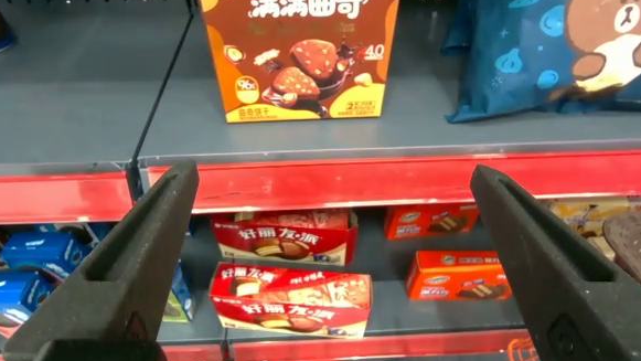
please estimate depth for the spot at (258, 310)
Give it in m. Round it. Maybe 0.56 meters.
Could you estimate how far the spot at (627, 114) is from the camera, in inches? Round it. It's 13 inches away.
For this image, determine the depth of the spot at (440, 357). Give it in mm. Approximately 653 millimeters.
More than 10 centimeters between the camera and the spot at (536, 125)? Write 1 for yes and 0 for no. 1
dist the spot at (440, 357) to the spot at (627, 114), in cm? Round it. 51 centimeters or so.
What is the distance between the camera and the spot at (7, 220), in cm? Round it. Approximately 30 centimeters.
